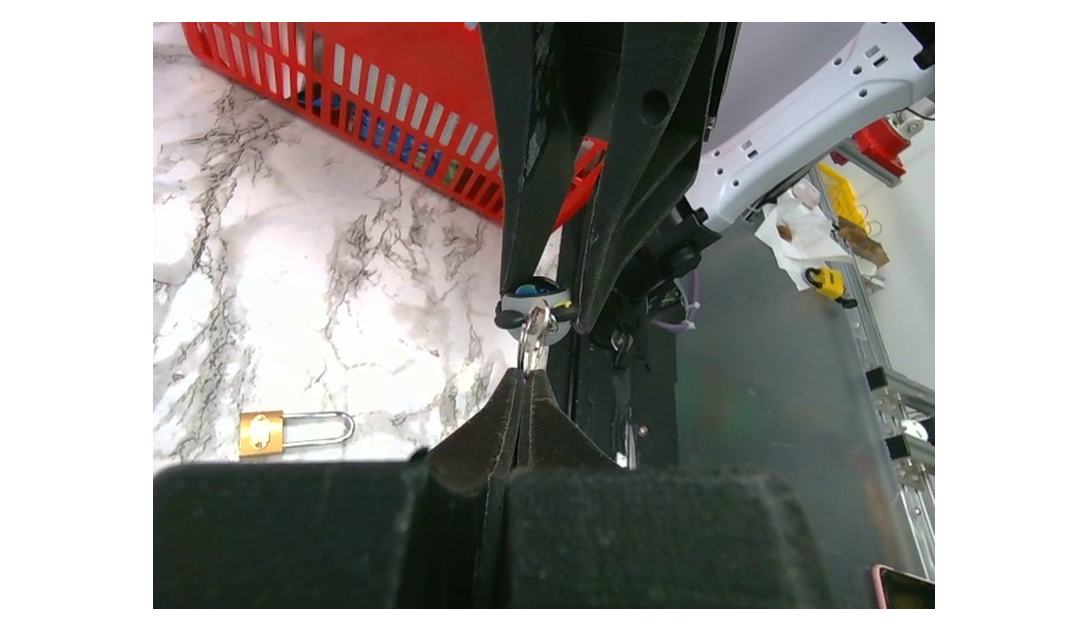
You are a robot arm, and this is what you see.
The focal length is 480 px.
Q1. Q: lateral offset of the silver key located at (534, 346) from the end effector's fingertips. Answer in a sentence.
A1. The horizontal offset in the image from the tool tip to the silver key located at (534, 346) is 0.1 inches to the right.

